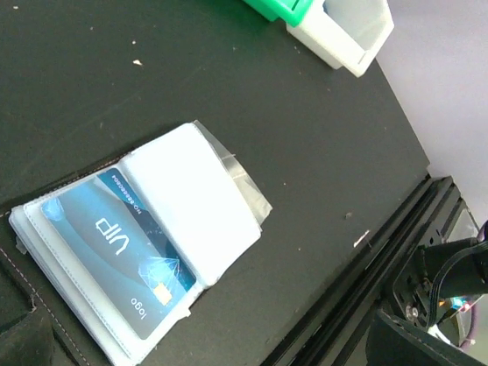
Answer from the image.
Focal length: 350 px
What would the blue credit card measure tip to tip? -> 3.3 in
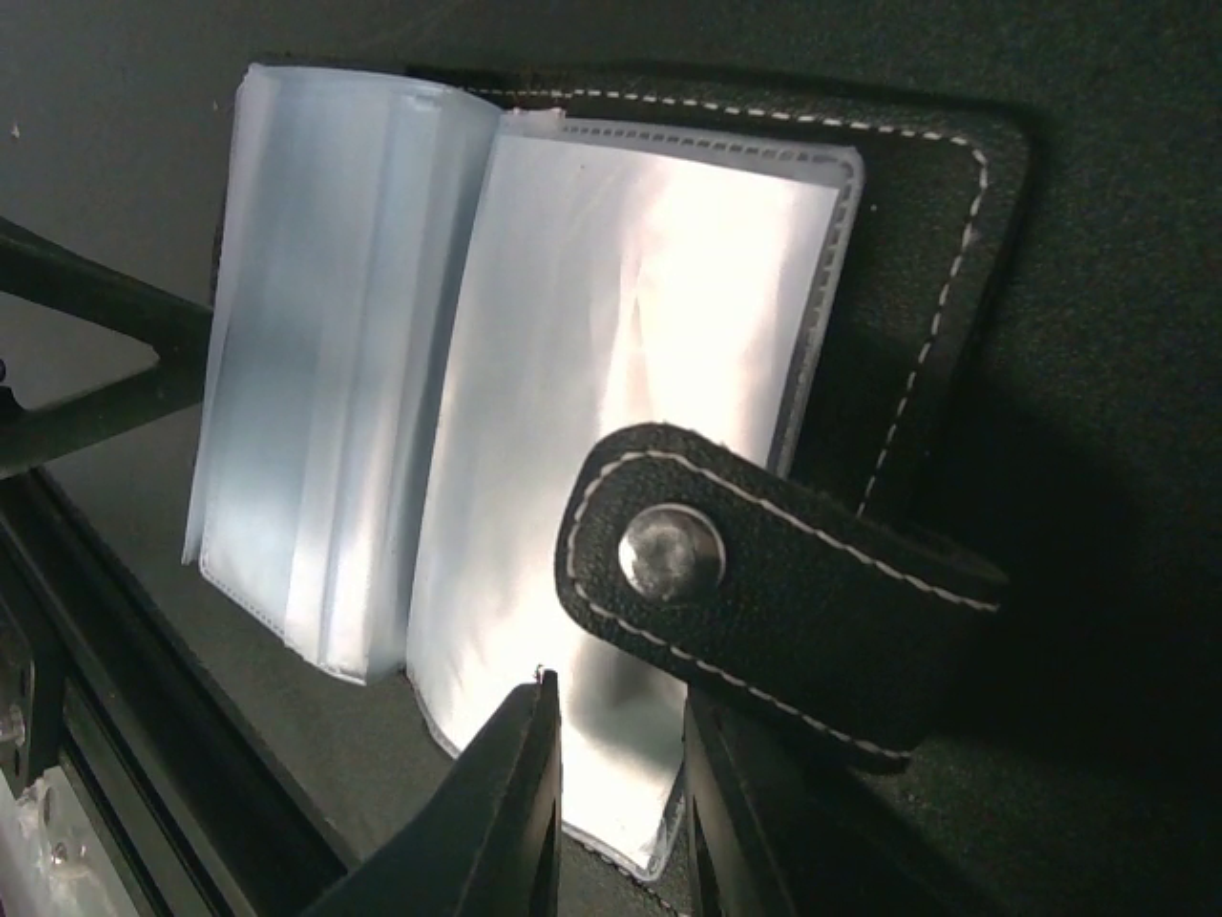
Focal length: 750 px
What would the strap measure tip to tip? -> 1.5 in
